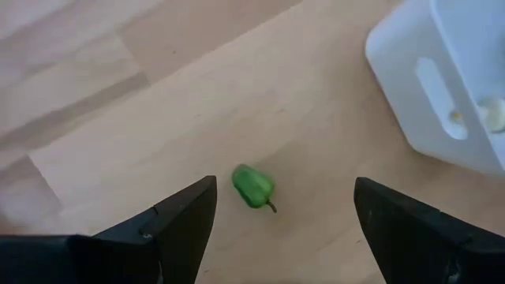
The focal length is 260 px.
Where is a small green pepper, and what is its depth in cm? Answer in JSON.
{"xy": [252, 187], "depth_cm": 19.8}
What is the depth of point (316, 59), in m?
0.21
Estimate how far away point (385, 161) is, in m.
0.23
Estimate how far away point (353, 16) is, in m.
0.21
